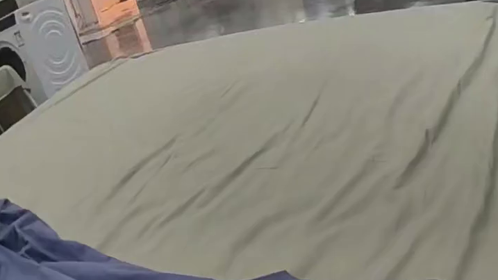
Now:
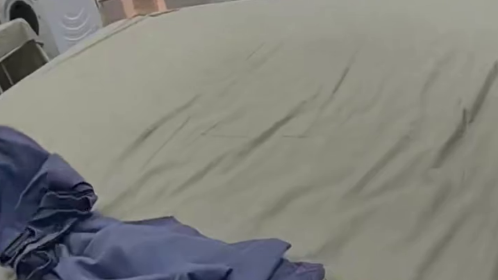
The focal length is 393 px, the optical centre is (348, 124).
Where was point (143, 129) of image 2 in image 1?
[127, 170]
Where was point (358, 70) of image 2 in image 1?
[327, 99]
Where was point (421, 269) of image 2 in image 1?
out of view
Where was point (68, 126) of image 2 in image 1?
[57, 171]
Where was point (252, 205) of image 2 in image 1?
[227, 236]
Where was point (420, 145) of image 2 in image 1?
[384, 168]
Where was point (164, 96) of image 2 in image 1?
[145, 138]
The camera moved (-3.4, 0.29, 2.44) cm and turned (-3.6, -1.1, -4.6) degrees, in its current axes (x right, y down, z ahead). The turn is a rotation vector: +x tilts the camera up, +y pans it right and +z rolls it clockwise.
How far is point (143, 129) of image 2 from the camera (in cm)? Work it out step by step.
In image 1: (127, 170)
Lens distortion: too large to triangulate
Estimated depth ≈ 57.0 cm
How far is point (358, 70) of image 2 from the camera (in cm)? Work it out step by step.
In image 1: (327, 99)
Lens distortion: small
Without the rotation = (327, 99) rotated by (3.6, 1.1, 4.6) degrees = (338, 73)
Shift in x = 338 − 358 = -20 px
Pixels from centre = 338 − 348 = -10 px
Depth = (focal length × move right − pixels from centre × move ahead) ÷ shift = (393 × (-3.4) − (-10) × 2.44) ÷ (-20) = (-1336.2 − (-24.4)) ÷ (-20) = -1311.8 ÷ (-20) = 65.6 cm
